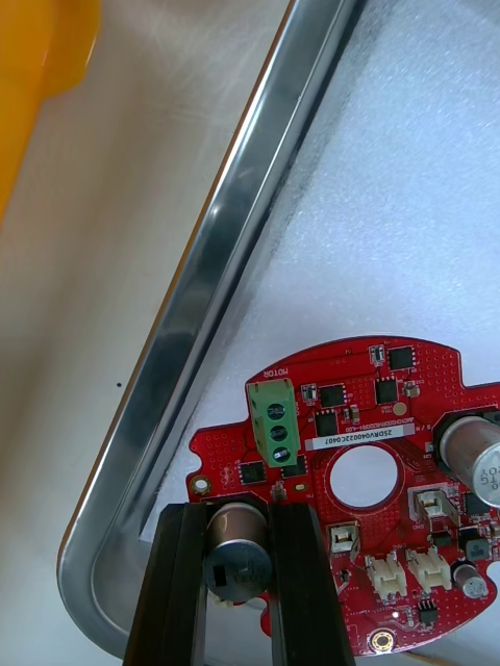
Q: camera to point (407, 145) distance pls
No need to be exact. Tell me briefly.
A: Looks like 13 centimetres.
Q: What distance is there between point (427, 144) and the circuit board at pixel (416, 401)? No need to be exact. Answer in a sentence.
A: It comes to 8 centimetres.
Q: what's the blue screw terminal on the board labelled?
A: It's green, not blue, and labelled MOTOR.
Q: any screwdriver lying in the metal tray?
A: No, none visible.
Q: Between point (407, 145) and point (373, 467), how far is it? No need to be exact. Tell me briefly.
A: Somewhere around 11 centimetres.
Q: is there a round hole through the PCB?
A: Yes, there is.
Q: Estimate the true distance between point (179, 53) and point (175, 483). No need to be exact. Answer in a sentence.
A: It comes to 15 centimetres.
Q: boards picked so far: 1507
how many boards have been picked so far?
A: 1507 boards
